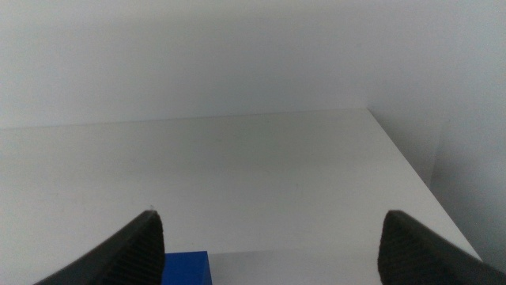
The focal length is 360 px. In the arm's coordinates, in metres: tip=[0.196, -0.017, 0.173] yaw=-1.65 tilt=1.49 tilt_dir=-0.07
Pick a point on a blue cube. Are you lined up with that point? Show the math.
Blue cube: pixel (186, 269)
Where the gripper would land if it went straight down: below the image
Offset right in the image ≈ -0.065 m
Offset up in the image ≈ 0.113 m
Image right, in the arm's axes = (cos(yaw), sin(yaw)) = (cos(-1.65), sin(-1.65)) = (-0.079, -0.997)
Image up, in the arm's axes = (-sin(yaw), cos(yaw)) = (0.997, -0.079)
Move = offset right × image right + offset up × image up = -0.065 × (-0.079, -0.997) + 0.113 × (0.997, -0.079) = (0.118, 0.056) m
Goal = tip + move = (0.196, -0.017) + (0.118, 0.056) = (0.314, 0.039) m
Length of the move = √(0.118² + 0.056²) = 0.131 m
Lined up (within 0.02 m)? 0.131 ≥ 0.02, so no
